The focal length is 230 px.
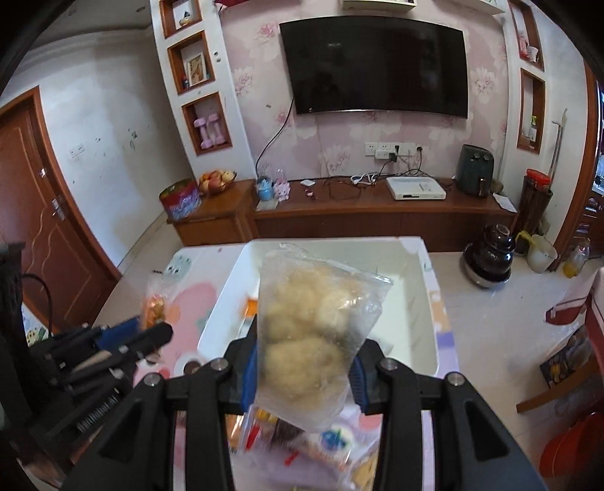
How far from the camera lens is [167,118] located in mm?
2102

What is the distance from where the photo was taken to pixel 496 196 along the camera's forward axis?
1.079m

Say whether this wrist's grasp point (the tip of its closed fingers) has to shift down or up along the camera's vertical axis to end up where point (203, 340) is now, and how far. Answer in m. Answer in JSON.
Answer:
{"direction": "down", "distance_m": 0.077}

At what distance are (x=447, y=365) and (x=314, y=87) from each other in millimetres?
1361

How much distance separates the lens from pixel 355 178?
4.591ft

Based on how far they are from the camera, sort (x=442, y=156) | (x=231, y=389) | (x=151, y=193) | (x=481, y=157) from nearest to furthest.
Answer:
(x=231, y=389) → (x=481, y=157) → (x=442, y=156) → (x=151, y=193)

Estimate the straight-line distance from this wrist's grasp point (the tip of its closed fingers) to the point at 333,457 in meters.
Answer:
0.198

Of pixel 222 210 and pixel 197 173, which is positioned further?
pixel 197 173

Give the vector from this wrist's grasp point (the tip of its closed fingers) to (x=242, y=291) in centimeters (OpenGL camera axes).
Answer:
(-11.0, -2.0, -27.9)

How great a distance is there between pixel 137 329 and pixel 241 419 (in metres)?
0.185

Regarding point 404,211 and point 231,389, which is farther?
point 404,211

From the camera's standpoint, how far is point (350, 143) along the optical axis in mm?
1292

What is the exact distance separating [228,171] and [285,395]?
1.388 metres

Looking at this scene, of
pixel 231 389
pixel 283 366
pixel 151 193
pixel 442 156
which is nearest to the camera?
pixel 231 389

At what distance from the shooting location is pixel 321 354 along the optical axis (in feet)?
0.298

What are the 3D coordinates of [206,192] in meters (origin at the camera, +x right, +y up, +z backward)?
(-0.592, 0.415, -1.286)

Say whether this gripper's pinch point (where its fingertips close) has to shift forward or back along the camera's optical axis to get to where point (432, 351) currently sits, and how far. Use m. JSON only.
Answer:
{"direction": "forward", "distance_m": 0.101}

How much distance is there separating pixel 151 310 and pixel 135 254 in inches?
92.20

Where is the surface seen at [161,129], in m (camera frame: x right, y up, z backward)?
(-1.696, 1.570, -2.060)

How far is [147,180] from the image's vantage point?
2008mm

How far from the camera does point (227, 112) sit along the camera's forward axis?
1.122 metres

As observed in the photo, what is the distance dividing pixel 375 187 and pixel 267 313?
1.360 metres

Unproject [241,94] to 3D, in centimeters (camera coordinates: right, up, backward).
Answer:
(-37.7, 102.3, -111.9)

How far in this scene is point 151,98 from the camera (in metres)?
1.750

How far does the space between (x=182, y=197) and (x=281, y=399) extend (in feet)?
4.150

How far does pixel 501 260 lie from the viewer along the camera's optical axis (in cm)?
91.5

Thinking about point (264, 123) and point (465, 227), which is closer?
point (465, 227)
